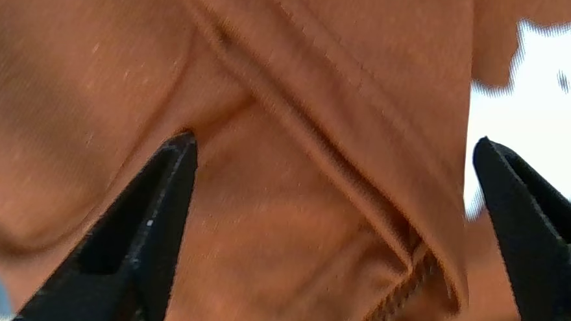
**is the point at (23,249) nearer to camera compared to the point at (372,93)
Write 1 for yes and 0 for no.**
0

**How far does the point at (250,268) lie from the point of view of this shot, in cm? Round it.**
15

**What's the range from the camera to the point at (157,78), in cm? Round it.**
13

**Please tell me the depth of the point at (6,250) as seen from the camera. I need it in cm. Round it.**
15

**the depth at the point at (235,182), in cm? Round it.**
14

